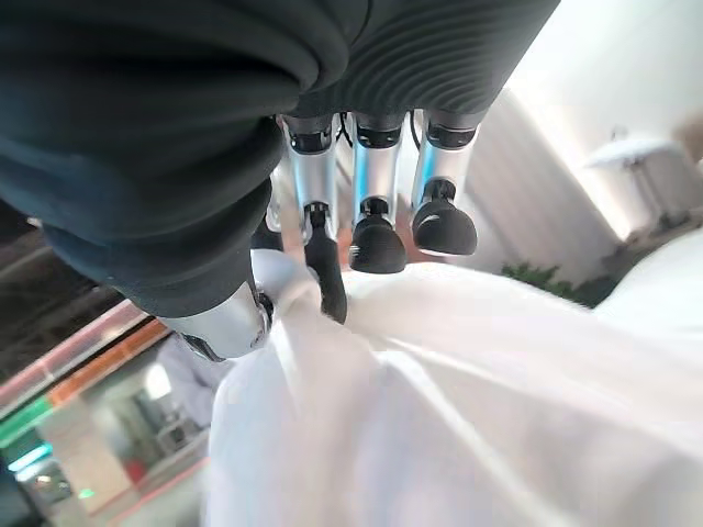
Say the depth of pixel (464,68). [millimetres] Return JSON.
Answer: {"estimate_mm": 79}
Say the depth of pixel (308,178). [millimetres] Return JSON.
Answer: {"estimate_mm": 145}
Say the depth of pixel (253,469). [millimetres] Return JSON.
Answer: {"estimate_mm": 114}
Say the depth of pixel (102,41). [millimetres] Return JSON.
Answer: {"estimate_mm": 41}
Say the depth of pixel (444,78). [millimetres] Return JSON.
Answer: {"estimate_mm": 82}
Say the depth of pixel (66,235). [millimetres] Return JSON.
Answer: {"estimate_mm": 63}
